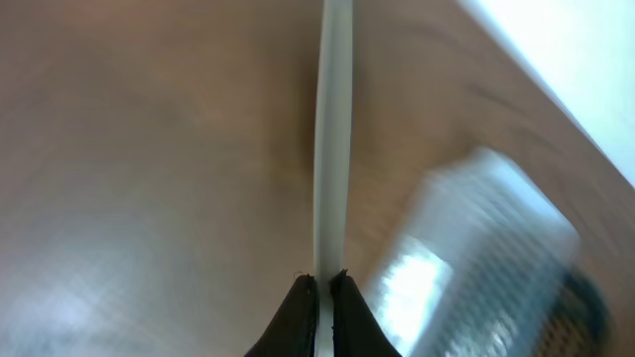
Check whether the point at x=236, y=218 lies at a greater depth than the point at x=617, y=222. no
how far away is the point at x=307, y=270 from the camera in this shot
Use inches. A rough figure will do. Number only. 13
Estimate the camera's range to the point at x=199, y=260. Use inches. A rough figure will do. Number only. 11
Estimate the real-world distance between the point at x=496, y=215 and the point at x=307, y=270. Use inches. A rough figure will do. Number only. 10
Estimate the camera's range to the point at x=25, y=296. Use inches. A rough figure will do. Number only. 9
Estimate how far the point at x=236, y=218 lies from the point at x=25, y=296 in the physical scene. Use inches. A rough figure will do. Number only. 6
